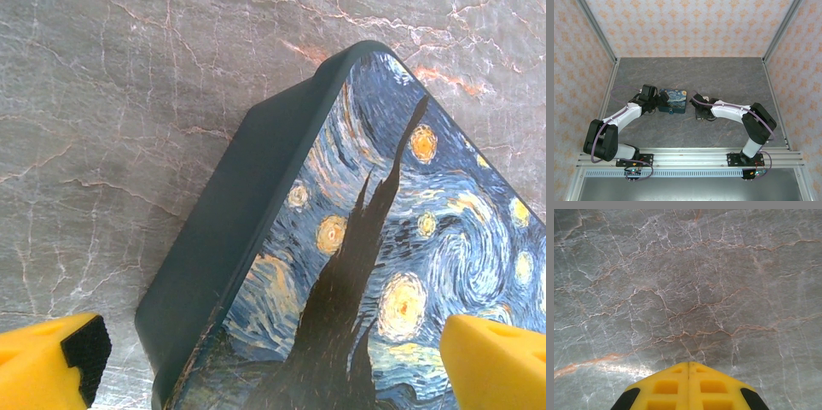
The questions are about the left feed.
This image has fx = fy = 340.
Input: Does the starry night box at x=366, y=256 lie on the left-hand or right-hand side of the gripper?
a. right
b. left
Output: a
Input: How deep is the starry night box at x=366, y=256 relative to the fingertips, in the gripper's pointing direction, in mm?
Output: 17 millimetres.
